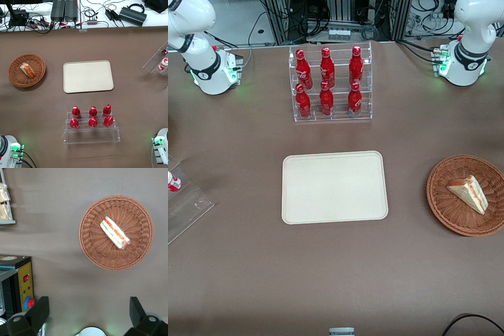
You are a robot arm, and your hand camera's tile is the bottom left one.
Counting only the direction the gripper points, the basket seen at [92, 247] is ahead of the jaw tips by 0.438 m.
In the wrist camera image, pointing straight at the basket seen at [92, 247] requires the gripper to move up.
